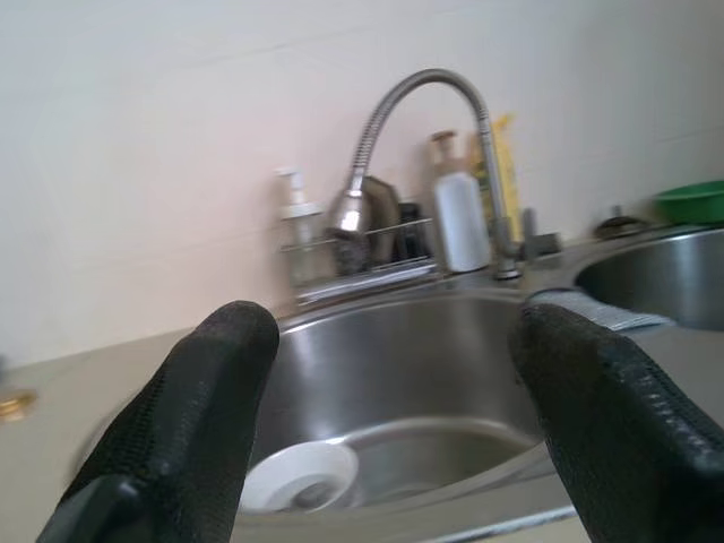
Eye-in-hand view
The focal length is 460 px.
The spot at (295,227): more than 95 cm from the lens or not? no
